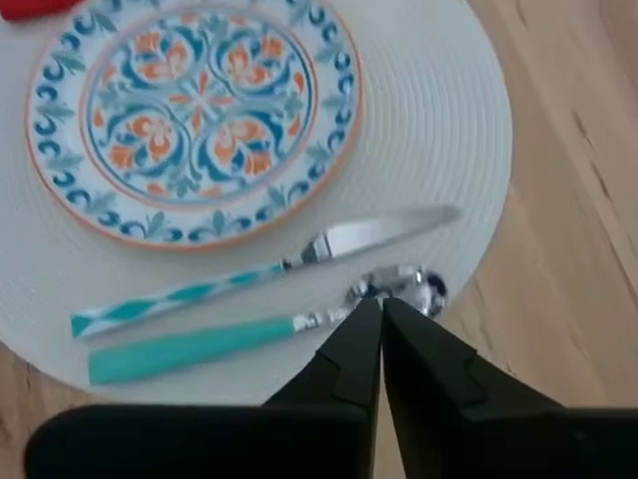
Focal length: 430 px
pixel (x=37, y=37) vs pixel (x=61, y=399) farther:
pixel (x=37, y=37)
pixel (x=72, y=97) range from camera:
275 millimetres
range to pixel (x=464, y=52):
283 millimetres
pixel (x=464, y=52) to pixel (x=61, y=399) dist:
322 millimetres
